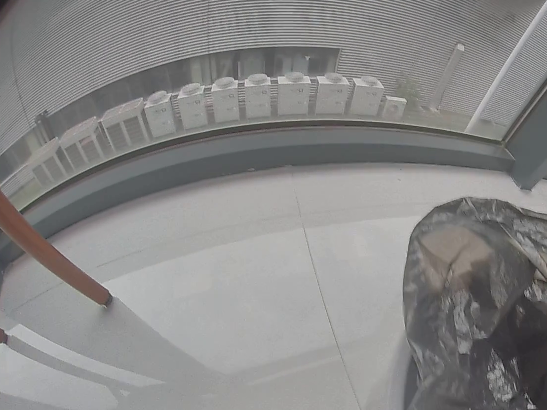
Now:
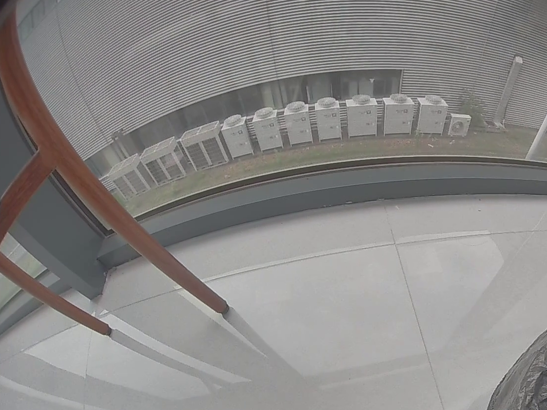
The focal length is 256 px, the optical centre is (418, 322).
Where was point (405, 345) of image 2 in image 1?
[310, 332]
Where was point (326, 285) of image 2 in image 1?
[219, 266]
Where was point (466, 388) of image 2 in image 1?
[384, 377]
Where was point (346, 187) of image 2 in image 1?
[249, 153]
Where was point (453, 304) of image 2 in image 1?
[367, 282]
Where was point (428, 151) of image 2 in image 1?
[347, 117]
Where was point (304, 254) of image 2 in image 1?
[197, 231]
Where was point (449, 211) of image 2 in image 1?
[367, 182]
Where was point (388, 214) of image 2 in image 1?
[297, 184]
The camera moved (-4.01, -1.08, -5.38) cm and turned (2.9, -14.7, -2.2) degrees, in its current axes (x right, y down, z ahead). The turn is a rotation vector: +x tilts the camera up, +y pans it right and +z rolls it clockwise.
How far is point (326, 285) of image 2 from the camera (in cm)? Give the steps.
In image 1: (219, 266)
Lens distortion: too large to triangulate
Estimated depth ≈ 45.4 cm
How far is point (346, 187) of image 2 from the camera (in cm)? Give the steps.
In image 1: (249, 153)
Lens distortion: too large to triangulate
Estimated depth ≈ 49.3 cm
